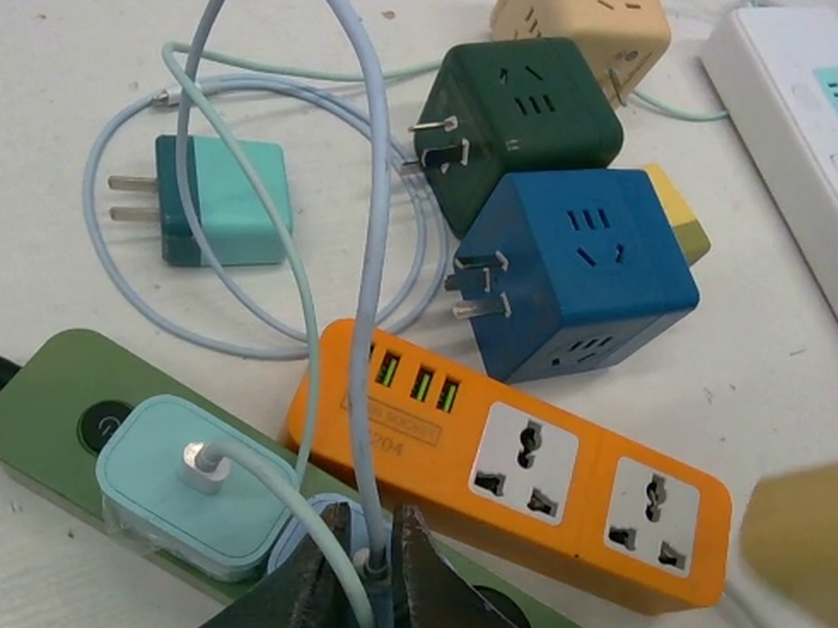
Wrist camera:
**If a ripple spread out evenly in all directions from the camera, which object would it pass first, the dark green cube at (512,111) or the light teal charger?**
the light teal charger

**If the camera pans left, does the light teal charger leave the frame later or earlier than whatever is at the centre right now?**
later

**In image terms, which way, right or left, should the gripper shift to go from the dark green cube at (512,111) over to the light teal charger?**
left

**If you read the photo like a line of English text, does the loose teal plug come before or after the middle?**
before

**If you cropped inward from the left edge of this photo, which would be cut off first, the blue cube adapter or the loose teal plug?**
the loose teal plug

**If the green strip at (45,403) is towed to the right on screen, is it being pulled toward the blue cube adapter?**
yes

